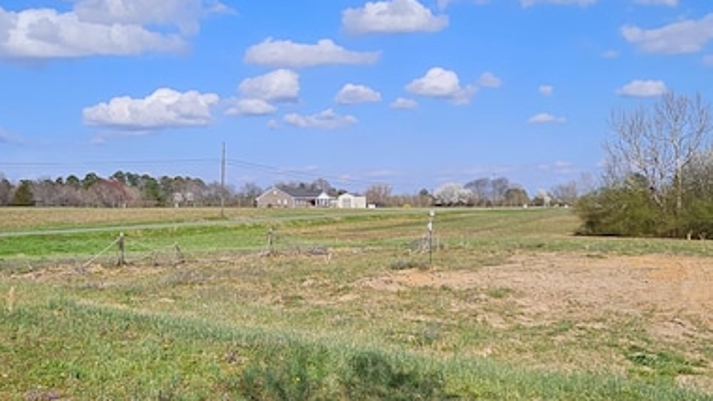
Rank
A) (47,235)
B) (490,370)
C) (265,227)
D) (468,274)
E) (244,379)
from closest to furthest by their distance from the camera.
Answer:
(244,379) → (490,370) → (468,274) → (47,235) → (265,227)

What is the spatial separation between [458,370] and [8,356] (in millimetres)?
4847

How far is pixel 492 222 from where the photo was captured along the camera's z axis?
58268 mm

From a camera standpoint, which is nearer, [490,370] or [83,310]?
[490,370]

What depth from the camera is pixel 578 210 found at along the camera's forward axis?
135ft

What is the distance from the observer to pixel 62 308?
1022 centimetres

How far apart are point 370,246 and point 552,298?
14459mm

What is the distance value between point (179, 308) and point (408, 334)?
5.40 metres

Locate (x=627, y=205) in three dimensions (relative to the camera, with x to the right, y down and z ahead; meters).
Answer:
(16.37, 0.33, 38.07)

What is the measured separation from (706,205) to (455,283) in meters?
24.0

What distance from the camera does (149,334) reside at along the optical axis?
25.6ft

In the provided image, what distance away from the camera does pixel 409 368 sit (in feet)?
22.9

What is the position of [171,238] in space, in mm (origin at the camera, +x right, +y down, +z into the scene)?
(-11871, 2513, 40164)

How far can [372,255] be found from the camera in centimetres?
2419

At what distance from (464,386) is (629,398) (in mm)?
1852

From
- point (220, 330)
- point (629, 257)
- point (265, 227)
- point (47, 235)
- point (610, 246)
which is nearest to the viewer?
point (220, 330)

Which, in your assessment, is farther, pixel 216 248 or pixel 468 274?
pixel 216 248

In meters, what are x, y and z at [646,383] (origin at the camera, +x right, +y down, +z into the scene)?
(3.85, 2.44, 8.25)

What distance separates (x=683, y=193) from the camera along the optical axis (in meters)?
37.8

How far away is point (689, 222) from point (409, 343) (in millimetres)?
30371

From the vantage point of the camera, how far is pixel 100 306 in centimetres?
1178

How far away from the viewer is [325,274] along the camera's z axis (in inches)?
744

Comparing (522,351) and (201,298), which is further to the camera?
(201,298)
